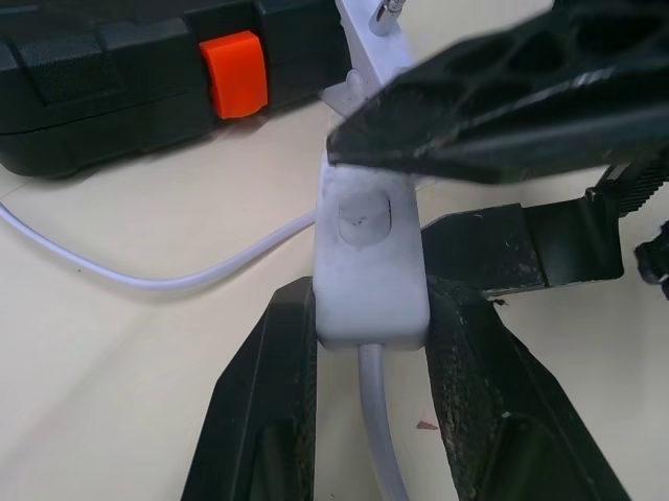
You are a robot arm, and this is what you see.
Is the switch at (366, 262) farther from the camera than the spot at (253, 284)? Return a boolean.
False

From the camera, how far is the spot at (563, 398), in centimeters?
6

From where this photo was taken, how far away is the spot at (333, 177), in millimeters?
99

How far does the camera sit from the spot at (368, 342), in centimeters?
8

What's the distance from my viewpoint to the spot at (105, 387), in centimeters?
14

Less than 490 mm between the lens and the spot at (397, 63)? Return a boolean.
True

